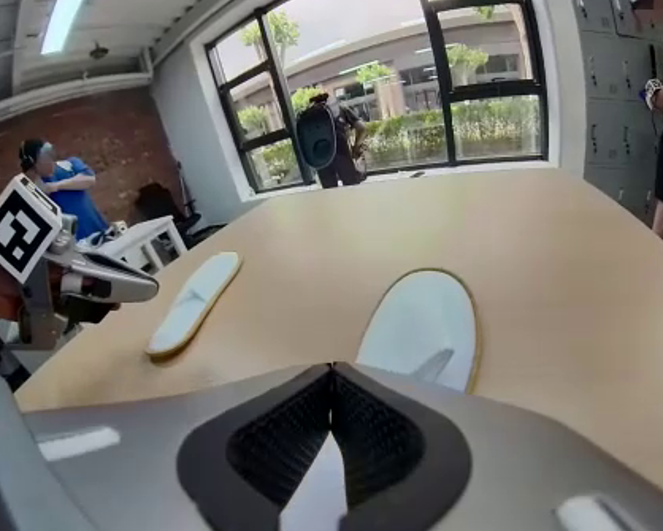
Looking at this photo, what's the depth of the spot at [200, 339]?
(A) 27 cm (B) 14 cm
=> A
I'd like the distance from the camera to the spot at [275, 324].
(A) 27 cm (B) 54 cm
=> A
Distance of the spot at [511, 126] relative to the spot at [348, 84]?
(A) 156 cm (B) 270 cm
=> A
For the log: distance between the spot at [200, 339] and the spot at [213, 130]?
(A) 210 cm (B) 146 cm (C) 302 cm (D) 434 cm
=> C
